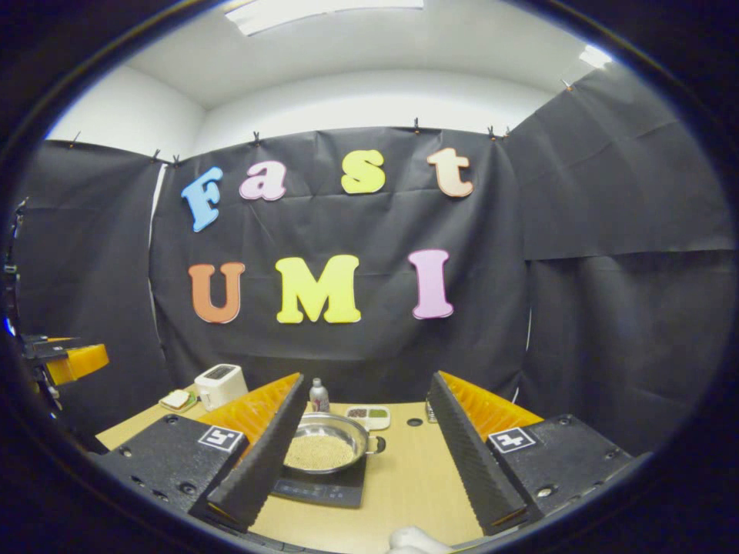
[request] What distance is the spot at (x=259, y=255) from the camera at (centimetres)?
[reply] ~104.1 centimetres
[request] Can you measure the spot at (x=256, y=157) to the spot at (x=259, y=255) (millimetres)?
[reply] ~642 millimetres
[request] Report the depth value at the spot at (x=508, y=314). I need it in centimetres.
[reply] ~92.5 centimetres
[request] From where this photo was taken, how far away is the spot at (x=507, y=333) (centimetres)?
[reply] ~91.7 centimetres
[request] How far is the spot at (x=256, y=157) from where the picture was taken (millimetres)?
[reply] ~1099 millimetres
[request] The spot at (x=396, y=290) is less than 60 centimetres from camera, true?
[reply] no
